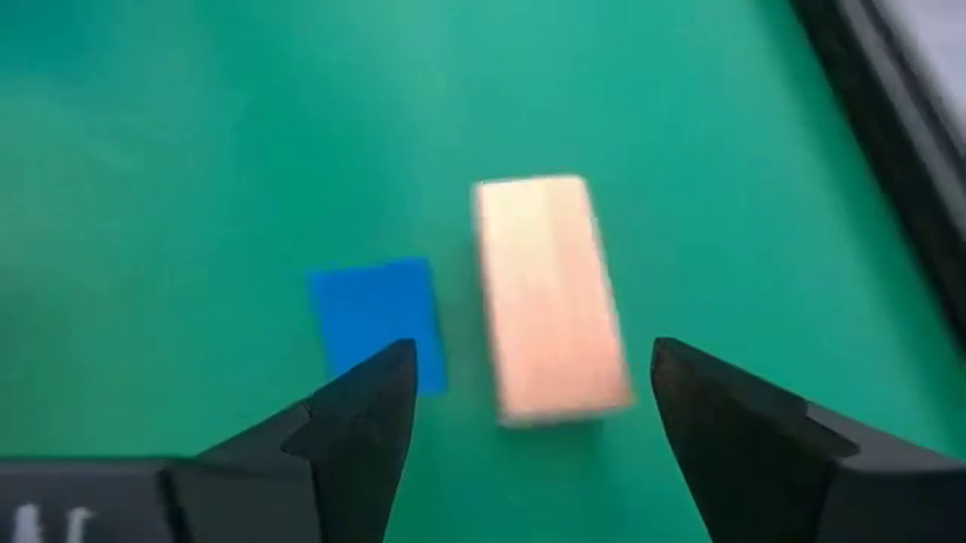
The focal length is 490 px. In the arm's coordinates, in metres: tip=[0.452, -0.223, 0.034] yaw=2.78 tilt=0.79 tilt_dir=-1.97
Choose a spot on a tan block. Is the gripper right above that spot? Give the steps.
Tan block: at (554, 329)
Spot straight below the gripper: (532, 359)
Error right in the picture: about 0.005 m
Error up in the picture: about 0.006 m
Picture right, in the arm's axes = (cos(yaw), sin(yaw)) = (cos(2.78), sin(2.78)) = (-0.935, 0.354)
Picture up, in the arm's axes = (-sin(yaw), cos(yaw)) = (-0.354, -0.935)
Move = error right * picture right + error up * picture up = 0.005 * (-0.935, 0.354) + 0.006 * (-0.354, -0.935) = (-0.007, -0.004) m
Target = tip + move = (0.452, -0.223) + (-0.007, -0.004) = (0.445, -0.227) m
Length of the move = sqrt((-0.007)^2 + (-0.004)^2) = 0.008 m
Lined up (within 0.02 m)? 0.008 < 0.02, so yes
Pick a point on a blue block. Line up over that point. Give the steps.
Blue block: at (373, 302)
Spot straight below the gripper: (532, 359)
Error right in the picture: about -0.038 m
Error up in the picture: about 0.016 m
Picture right, in the arm's axes = (cos(yaw), sin(yaw)) = (cos(2.78), sin(2.78)) = (-0.935, 0.354)
Picture up, in the arm's axes = (-sin(yaw), cos(yaw)) = (-0.354, -0.935)
Move = error right * picture right + error up * picture up = -0.038 * (-0.935, 0.354) + 0.016 * (-0.354, -0.935) = (0.030, -0.028) m
Target = tip + move = (0.452, -0.223) + (0.030, -0.028) = (0.482, -0.251) m
Length of the move = sqrt(0.030^2 + (-0.028)^2) = 0.041 m
Lined up before moving (within 0.02 m)? 0.041 >= 0.02, so no
